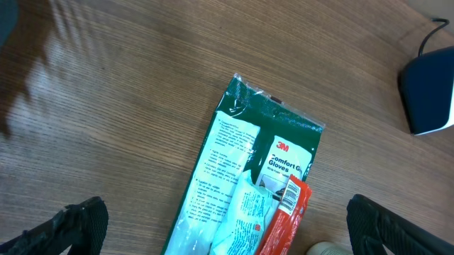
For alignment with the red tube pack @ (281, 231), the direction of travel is right.
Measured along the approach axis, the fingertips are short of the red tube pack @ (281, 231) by 8 centimetres.
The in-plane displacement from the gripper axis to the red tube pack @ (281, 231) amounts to 5 centimetres to the right and 11 centimetres down.
